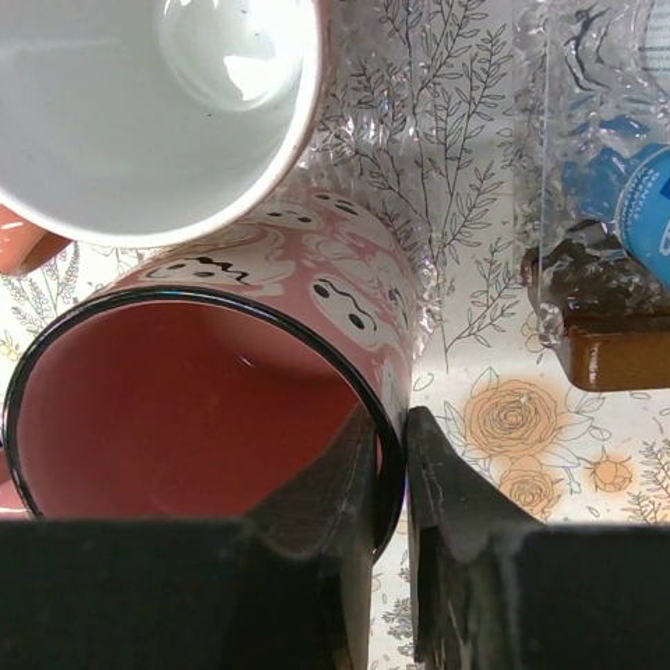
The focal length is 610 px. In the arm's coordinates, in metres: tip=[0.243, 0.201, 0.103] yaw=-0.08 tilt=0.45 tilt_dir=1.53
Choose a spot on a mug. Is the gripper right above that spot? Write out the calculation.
Mug: at (124, 112)
Spot straight below the gripper: (391, 416)
Error right in the picture ≈ -0.071 m
Error up in the picture ≈ 0.069 m
Picture right, in the arm's axes = (cos(yaw), sin(yaw)) = (cos(-0.08), sin(-0.08)) = (0.997, -0.080)
Picture up, in the arm's axes = (-sin(yaw), cos(yaw)) = (0.080, 0.997)
Move = error right × picture right + error up × picture up = -0.071 × (0.997, -0.080) + 0.069 × (0.080, 0.997) = (-0.065, 0.074) m
Goal = tip + move = (0.243, 0.201) + (-0.065, 0.074) = (0.178, 0.275) m
Distance to move = √((-0.065)² + 0.074²) = 0.098 m
Lined up (within 0.02 m)? 0.098 ≥ 0.02, so no
